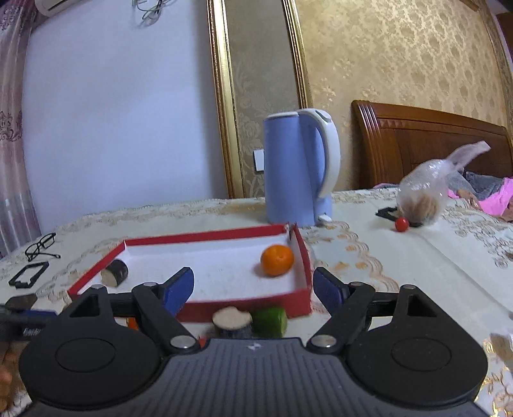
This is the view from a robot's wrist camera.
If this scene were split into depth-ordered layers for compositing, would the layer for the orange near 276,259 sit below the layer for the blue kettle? No.
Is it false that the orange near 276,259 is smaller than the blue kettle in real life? No.
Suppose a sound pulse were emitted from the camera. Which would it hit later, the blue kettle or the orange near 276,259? The blue kettle.
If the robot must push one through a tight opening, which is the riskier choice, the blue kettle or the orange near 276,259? The blue kettle.
